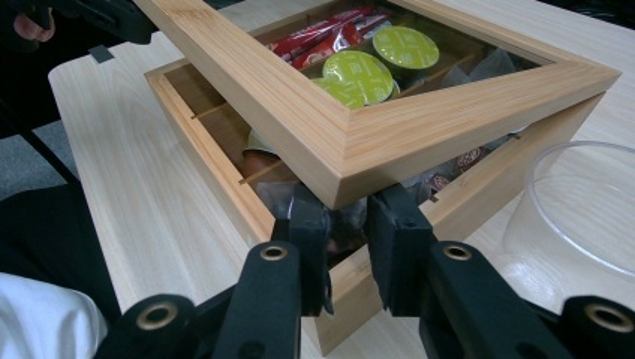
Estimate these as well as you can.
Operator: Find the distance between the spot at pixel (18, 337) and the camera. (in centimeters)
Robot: 23.0 centimeters.
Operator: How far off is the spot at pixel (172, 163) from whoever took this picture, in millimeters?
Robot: It's about 291 millimeters away.
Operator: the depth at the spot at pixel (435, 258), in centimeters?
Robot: Estimated at 7.0 centimeters.
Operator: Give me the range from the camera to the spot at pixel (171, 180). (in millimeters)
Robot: About 278 millimeters from the camera.
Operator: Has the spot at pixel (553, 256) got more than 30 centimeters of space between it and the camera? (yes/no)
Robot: No
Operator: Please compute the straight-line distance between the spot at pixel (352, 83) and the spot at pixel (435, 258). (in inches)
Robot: My estimate is 7.3 inches.
